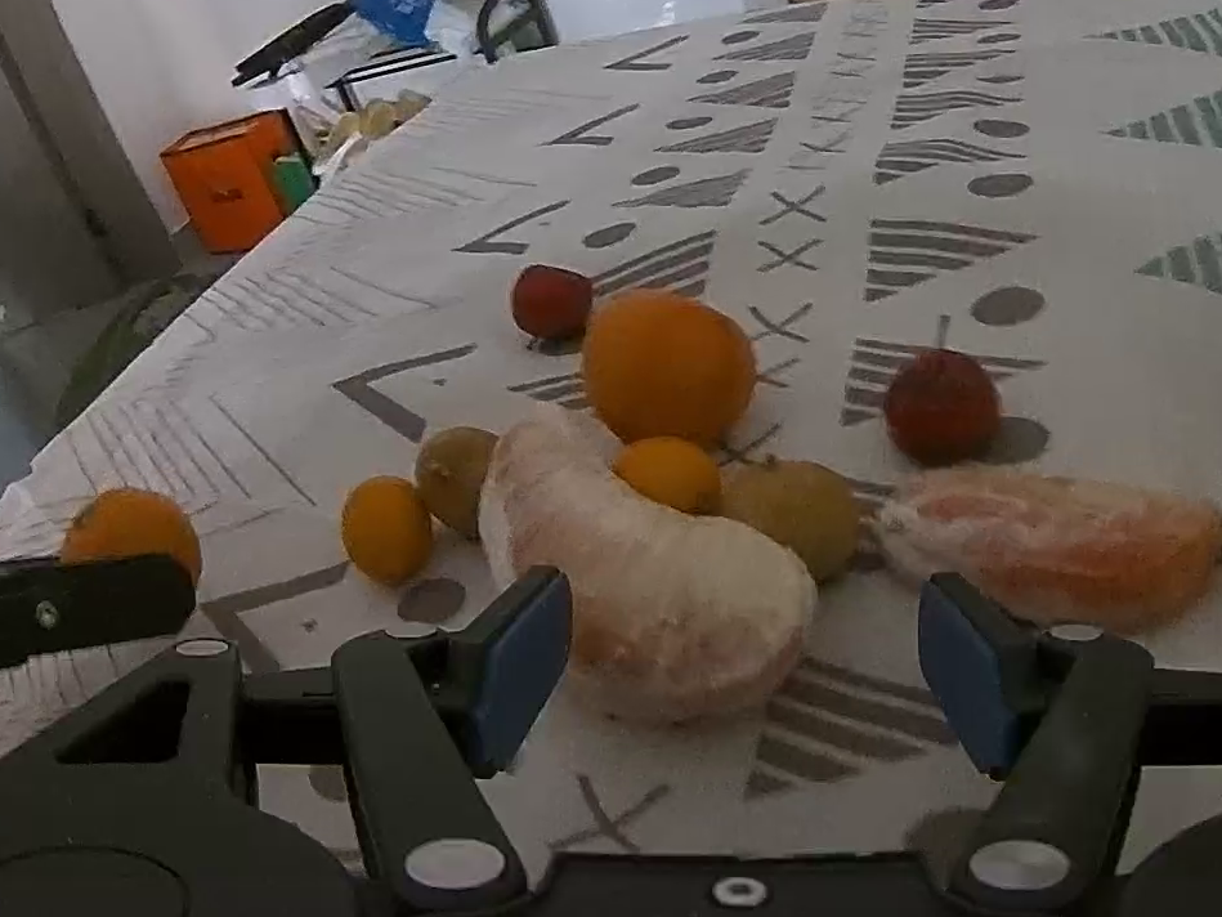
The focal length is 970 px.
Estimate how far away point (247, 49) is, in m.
2.078
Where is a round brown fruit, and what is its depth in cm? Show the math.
Pixel: (944, 398)
Endpoints: (885, 418), (997, 396)
Span in the image = sqrt((997 - 885)**2 + (418 - 396)**2) = 114 px
Actual span ~ 2.4 cm
Depth = focal length * actual span / span in the image = 970 * 2.4 / 114 = 20.4 cm
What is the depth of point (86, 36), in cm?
202.1
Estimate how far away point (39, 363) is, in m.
2.210
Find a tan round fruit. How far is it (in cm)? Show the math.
Pixel: (801, 504)
Endpoints: (741, 466), (856, 548)
Span in the image = sqrt((856 - 741)**2 + (548 - 466)**2) = 141 px
Actual span ~ 2.8 cm
Depth = focal length * actual span / span in the image = 970 * 2.8 / 141 = 19.3 cm
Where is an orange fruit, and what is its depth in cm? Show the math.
Pixel: (665, 363)
Endpoints: (583, 363), (754, 372)
Span in the image = sqrt((754 - 583)**2 + (372 - 363)**2) = 171 px
Actual span ~ 3.8 cm
Depth = focal length * actual span / span in the image = 970 * 3.8 / 171 = 21.6 cm
